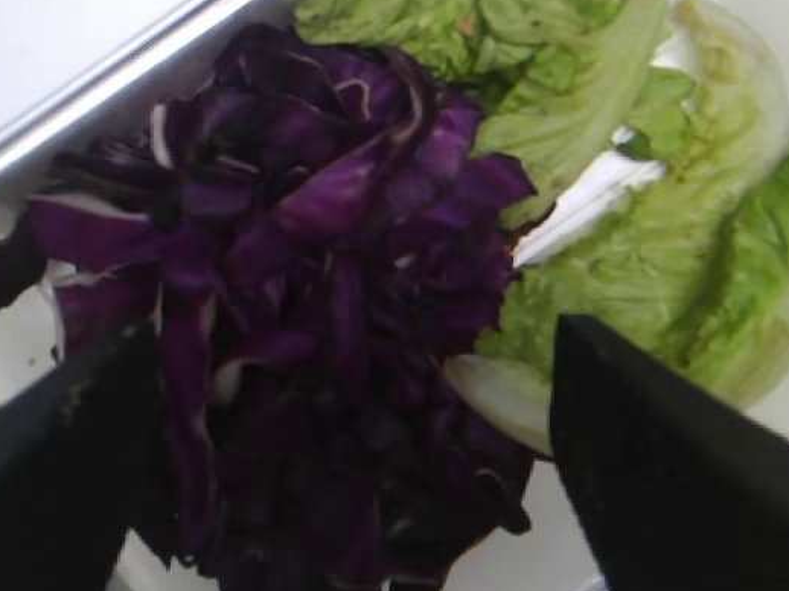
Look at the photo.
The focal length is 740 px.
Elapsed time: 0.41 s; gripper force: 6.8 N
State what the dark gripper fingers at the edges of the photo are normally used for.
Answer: They are normally used for grasping and picking up objects.
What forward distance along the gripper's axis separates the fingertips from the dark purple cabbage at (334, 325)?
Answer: Roughly 3.8 cm.
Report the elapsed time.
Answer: The elapsed time is 0.41 s.
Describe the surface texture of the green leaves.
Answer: The green leaves look wrinkled and veined, with pale ribs.
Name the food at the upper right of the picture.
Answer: Green lettuce leaves
